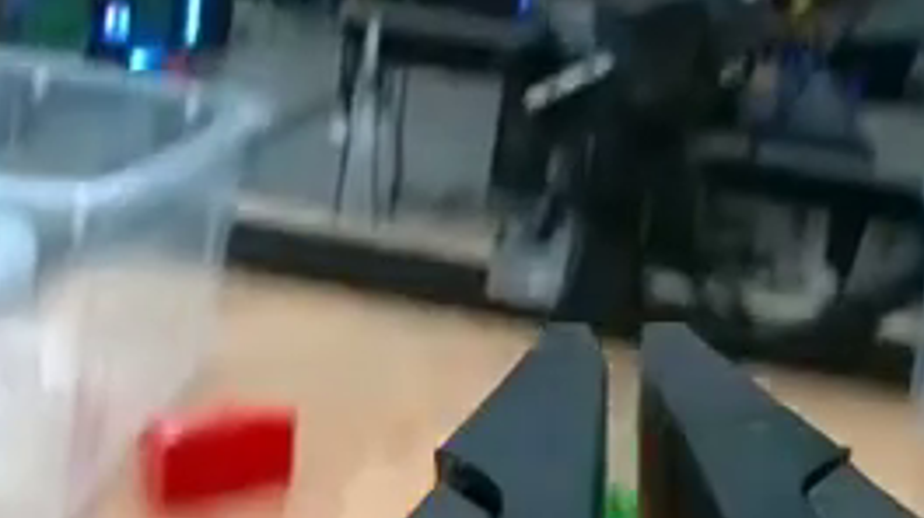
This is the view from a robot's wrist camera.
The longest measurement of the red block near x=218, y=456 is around 65mm.
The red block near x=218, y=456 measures 37mm across.
